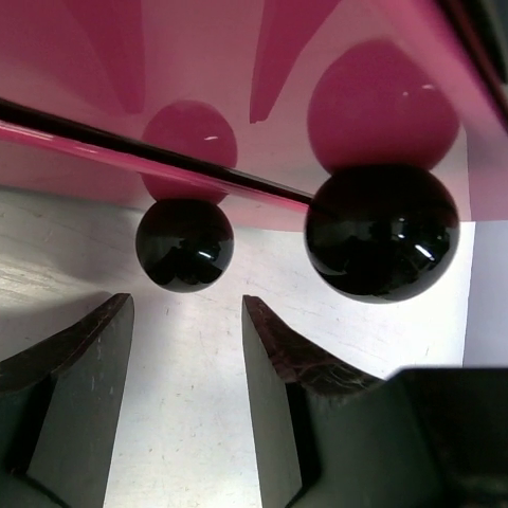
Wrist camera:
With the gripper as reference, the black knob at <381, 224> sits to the right.
